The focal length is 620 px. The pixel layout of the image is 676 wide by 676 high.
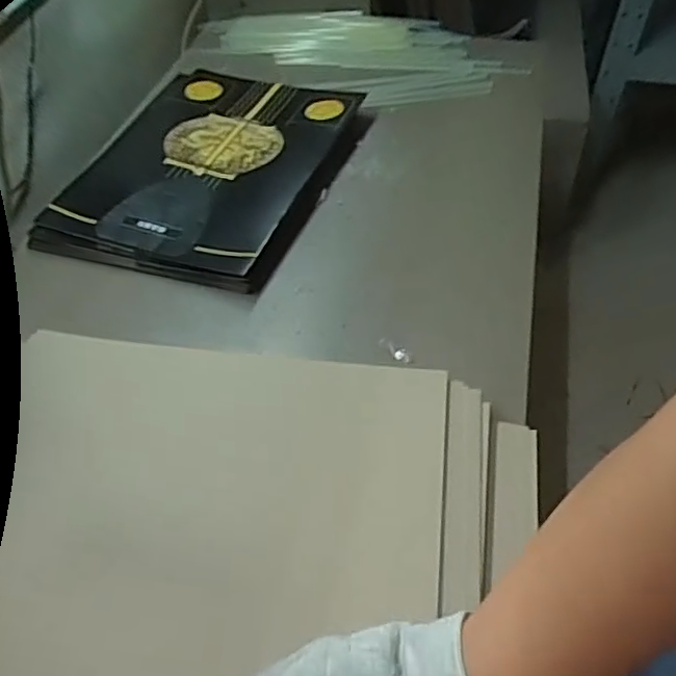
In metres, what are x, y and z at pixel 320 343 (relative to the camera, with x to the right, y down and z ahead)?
(-0.018, 0.006, 0.636)

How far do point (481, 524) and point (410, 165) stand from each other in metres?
0.502

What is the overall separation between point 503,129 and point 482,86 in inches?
3.76

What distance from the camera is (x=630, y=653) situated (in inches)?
11.69

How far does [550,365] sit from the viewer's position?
1724 millimetres

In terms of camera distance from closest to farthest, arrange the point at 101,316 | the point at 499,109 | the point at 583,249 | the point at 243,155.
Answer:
1. the point at 101,316
2. the point at 243,155
3. the point at 499,109
4. the point at 583,249

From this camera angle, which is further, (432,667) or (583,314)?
(583,314)

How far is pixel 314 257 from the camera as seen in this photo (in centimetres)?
72.8

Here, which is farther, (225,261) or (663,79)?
(663,79)

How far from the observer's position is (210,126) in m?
0.857

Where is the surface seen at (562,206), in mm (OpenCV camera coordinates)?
(616, -361, 1690)

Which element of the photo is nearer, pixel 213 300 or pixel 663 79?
pixel 213 300

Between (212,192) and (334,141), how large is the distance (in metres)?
0.185

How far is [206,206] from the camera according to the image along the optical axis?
738 mm

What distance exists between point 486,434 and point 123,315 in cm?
39.1

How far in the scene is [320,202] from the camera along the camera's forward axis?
2.589ft

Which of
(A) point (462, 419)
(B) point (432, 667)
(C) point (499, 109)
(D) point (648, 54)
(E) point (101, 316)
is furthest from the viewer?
(D) point (648, 54)

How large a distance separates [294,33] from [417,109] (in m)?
0.307

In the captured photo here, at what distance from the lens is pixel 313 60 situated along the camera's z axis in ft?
3.415

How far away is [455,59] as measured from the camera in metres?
1.031

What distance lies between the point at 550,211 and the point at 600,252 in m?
0.362

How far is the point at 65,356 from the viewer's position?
57.6 cm

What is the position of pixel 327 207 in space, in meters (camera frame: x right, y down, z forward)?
(-0.014, -0.163, 0.769)
